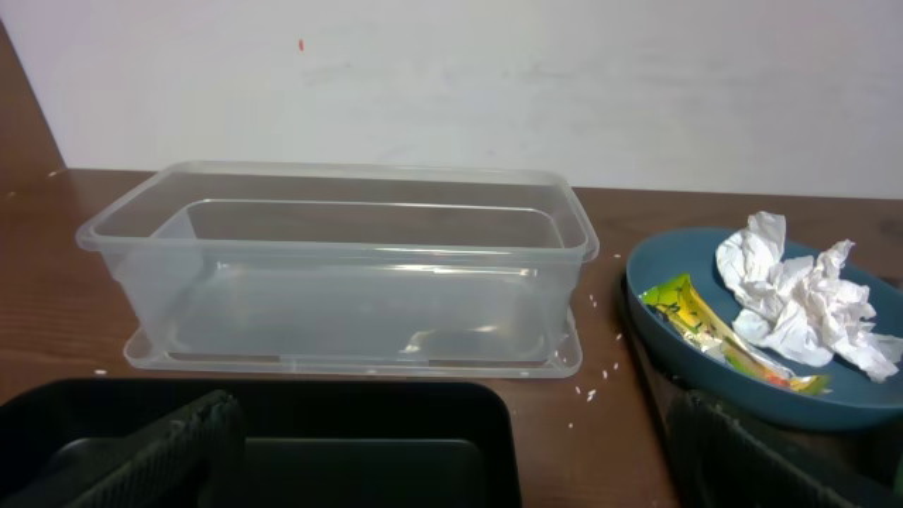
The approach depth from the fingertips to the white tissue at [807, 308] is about 22 cm.
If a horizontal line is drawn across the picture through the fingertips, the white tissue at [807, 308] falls above it.
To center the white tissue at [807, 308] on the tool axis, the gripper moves 27 cm to the right and 12 cm down.
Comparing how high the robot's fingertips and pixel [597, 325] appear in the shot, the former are lower.
